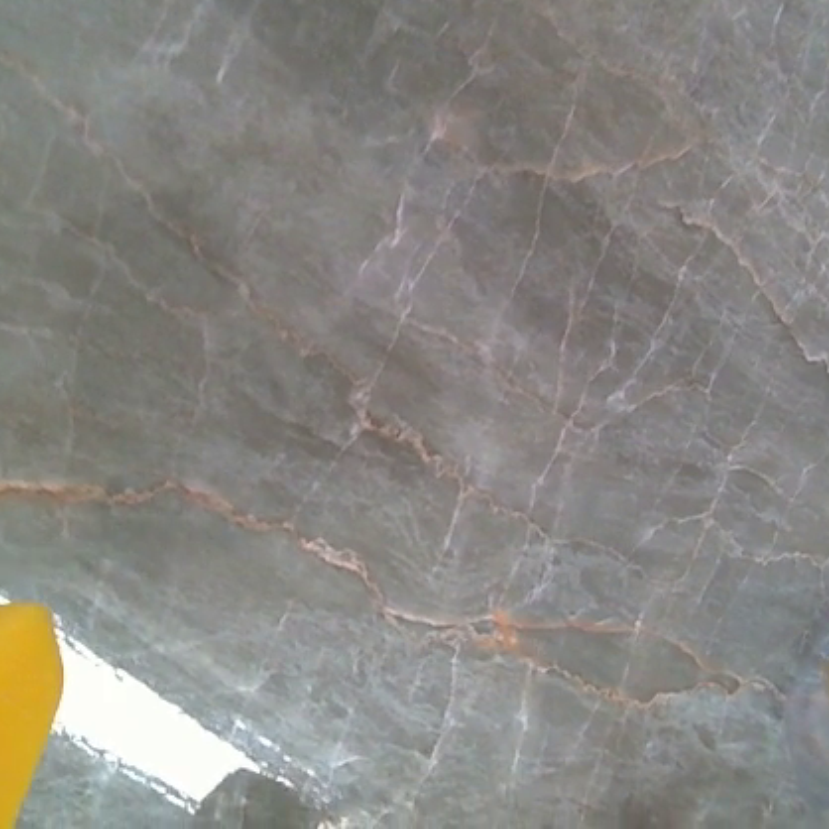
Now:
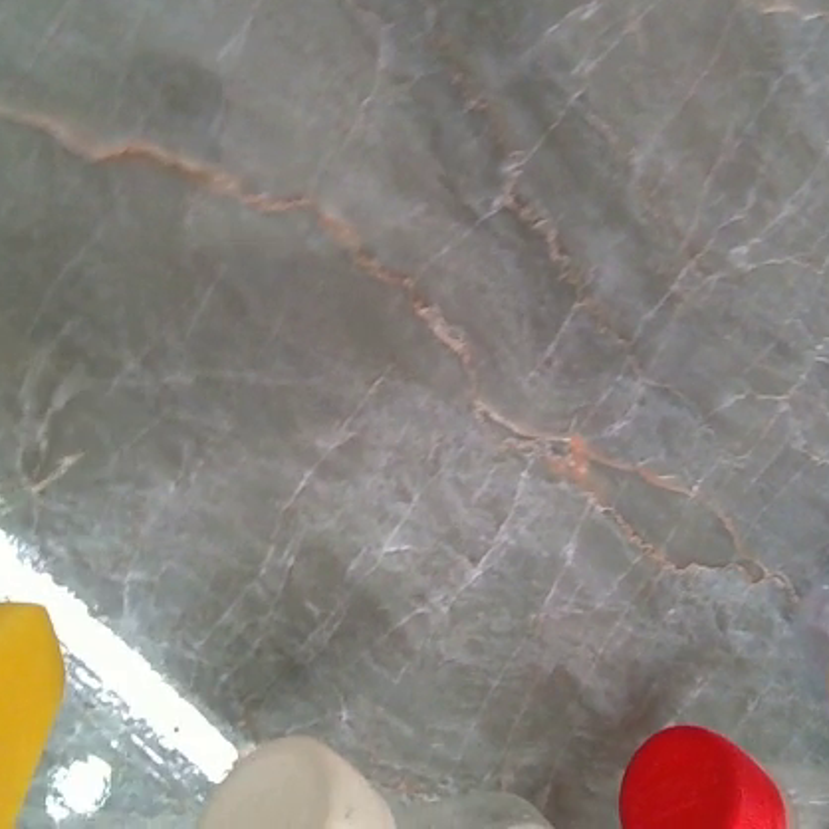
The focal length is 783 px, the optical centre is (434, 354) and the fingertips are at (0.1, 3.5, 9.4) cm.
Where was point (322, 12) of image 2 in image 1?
[141, 321]
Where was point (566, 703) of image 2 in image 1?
out of view
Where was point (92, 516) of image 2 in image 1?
[41, 812]
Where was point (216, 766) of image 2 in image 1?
out of view
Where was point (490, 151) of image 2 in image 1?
[335, 387]
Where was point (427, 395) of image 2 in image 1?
[335, 617]
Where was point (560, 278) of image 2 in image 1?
[438, 476]
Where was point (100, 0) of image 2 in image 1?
out of view
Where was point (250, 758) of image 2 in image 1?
out of view
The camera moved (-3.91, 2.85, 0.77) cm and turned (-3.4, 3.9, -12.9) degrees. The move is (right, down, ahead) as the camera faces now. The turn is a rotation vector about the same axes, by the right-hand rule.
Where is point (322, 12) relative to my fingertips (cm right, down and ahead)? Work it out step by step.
Same point in image 1: (141, 321)
Lens distortion: small
Without the rotation = (141, 321) rotated by (3.4, -3.9, 12.9) degrees = (98, 200)
Disparity in x = 98 - 322 = -224 px
Pixels from centre = 98 - 434 = -336 px
Depth = (focal length · move right - pixels from centre · move ahead) / disparity = (783 · (-3.91) - (-336) · 0.77) / (-224) = (-3061.53 - (-258.72)) / (-224) = -2802.81 / (-224) = 12.5 cm
Right of the camera = (x - centre x) · depth / focal length = (322 - 434) · 12.5 / 783 = -1.8 cm
Down from the camera = (y - centre y) · depth / focal length = (12 - 354) · 12.5 / 783 = -5.5 cm
Offset = (right, down, depth) - fingertips = (-1.8, -5.5, 12.5) - (0.1, 3.5, 9.4) = (-1.9, -9.0, 3.1) cm
Between the fingers? no
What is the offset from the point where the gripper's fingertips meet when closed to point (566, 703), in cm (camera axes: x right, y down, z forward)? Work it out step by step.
Same point in image 1: out of view, so can't triangulate
Depth ≈ 18.2 cm
Right of the camera = (x - centre x) · depth / focal length = (566 - 434) · 18.2 / 783 = 3.1 cm
Down from the camera = (y - centre y) · depth / focal length = (703 - 354) · 18.2 / 783 = 8.1 cm
Offset = (right, down, depth) - fingertips = (3.1, 8.1, 18.2) - (0.1, 3.5, 9.4) = (3.0, 4.6, 8.8) cm
Between the fingers? no
